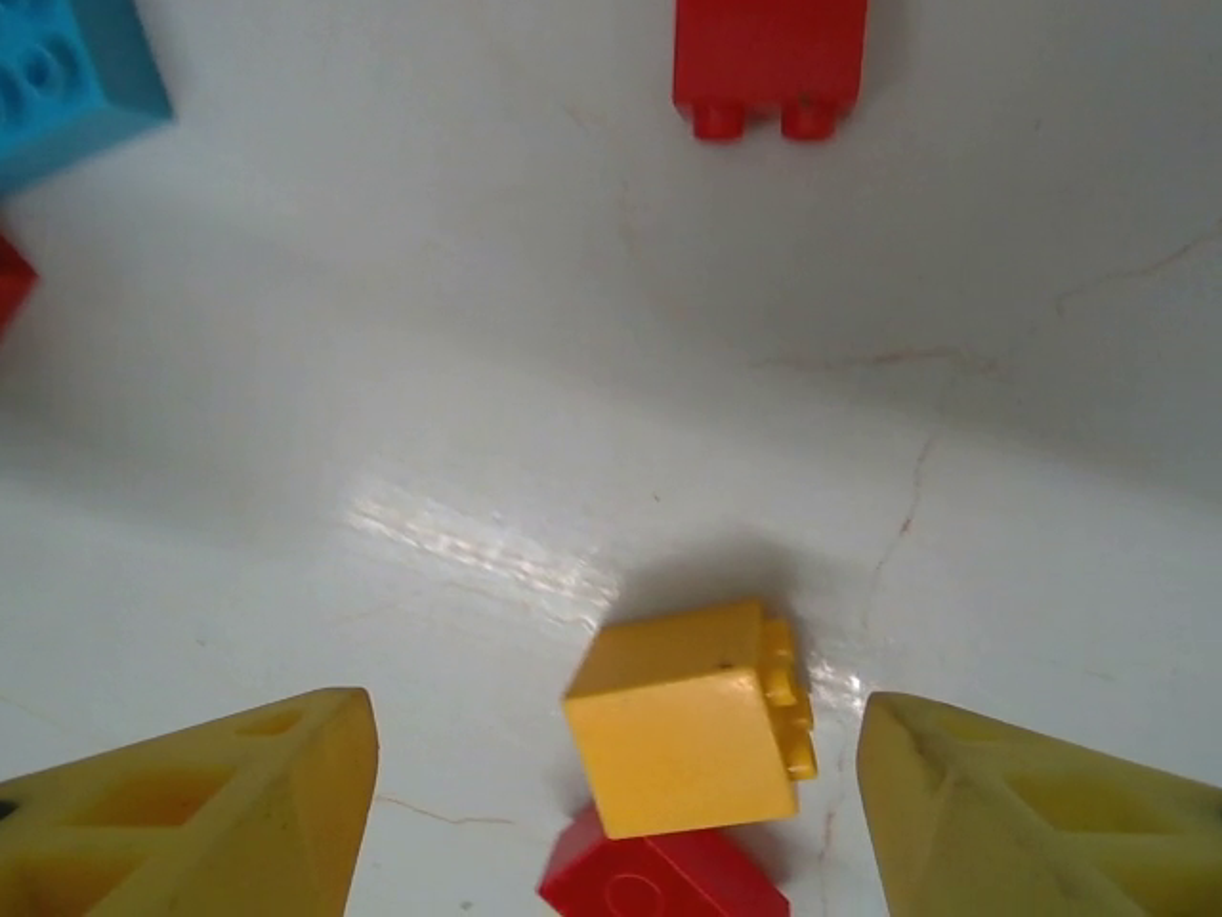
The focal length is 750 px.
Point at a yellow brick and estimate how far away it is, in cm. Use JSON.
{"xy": [684, 705], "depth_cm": 13.8}
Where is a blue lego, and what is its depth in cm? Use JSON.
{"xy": [83, 90], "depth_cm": 15.0}
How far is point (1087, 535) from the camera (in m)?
0.145
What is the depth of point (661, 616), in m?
0.168
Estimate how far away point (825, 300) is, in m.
0.146
